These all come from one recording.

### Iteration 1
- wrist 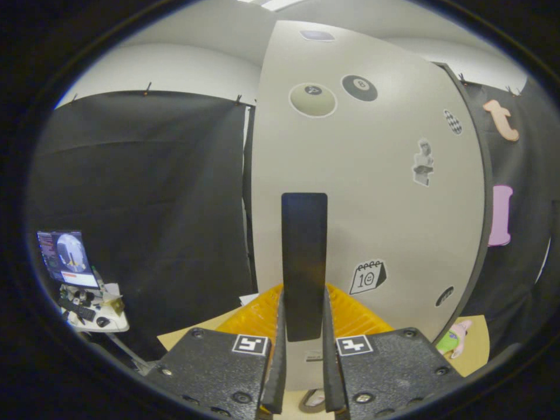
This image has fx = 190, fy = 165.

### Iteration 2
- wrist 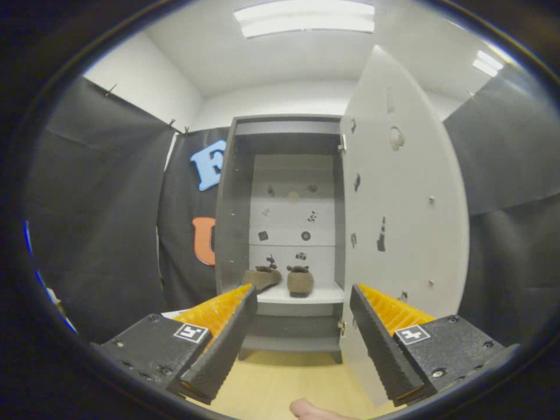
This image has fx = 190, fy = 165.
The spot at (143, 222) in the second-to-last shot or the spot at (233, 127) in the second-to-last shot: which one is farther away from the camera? spot at (233, 127) in the second-to-last shot
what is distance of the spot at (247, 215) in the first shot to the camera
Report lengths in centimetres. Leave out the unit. 116.0
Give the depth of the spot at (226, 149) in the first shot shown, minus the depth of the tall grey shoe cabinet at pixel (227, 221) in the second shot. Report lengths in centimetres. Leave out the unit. 52.9
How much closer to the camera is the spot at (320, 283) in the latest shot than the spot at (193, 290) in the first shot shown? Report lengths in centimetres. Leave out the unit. 31.8
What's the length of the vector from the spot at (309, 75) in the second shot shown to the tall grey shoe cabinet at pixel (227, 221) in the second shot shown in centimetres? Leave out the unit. 220.6
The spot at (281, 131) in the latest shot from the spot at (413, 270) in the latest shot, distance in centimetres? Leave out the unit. 54.4
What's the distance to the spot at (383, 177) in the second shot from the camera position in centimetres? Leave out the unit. 26.3
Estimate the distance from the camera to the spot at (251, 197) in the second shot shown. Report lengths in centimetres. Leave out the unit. 79.3
